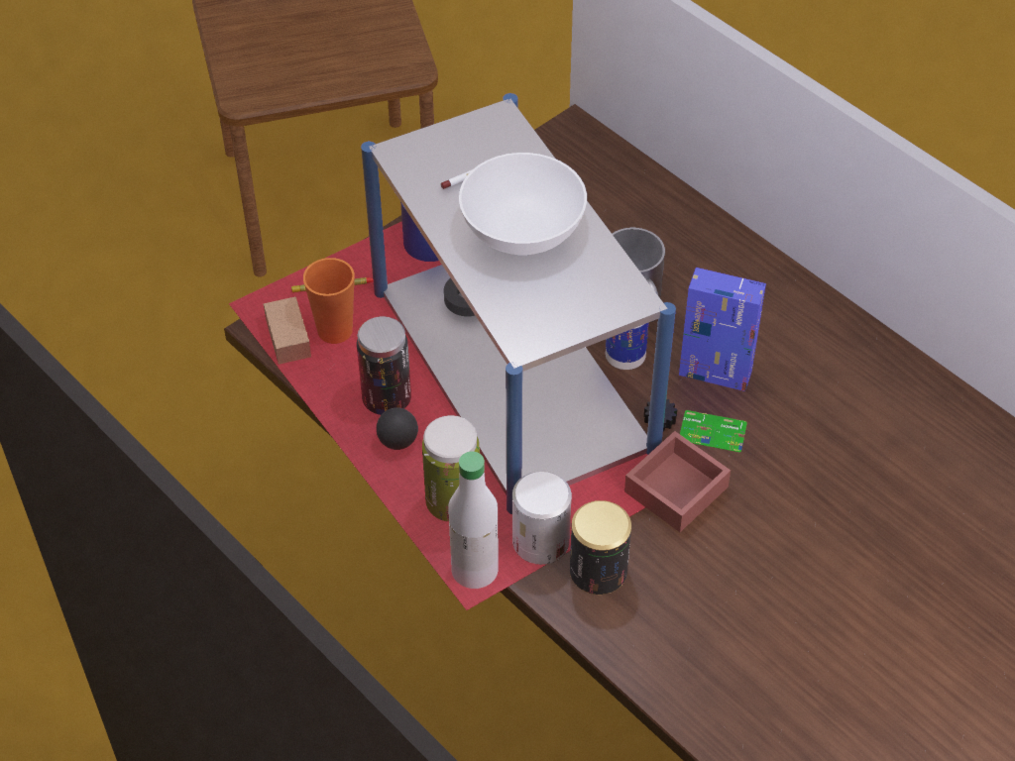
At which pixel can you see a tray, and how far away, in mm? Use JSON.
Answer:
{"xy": [677, 481], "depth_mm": 2390}

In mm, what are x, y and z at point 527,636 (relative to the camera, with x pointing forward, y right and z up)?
(3266, 37, -466)

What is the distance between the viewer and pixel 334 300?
97.04 inches

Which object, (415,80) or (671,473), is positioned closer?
(671,473)

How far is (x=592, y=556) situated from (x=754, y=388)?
423 millimetres

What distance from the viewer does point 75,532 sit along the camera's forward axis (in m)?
2.34

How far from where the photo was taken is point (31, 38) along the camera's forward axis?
432.6 cm

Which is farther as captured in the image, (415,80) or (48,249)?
(48,249)

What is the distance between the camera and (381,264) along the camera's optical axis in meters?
2.55

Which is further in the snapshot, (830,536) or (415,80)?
(415,80)

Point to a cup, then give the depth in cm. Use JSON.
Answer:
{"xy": [331, 298], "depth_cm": 246.0}

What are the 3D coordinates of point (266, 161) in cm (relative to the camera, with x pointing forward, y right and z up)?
(405.4, -54.5, 49.6)

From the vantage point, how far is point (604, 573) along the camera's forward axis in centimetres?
223.9

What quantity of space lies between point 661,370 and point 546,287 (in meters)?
0.19

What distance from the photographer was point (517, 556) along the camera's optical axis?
7.607 ft

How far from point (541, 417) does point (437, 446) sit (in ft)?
0.79

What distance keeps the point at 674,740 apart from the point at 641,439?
0.44 metres

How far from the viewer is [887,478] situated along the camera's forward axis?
2.40 m

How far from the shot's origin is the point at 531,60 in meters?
4.27
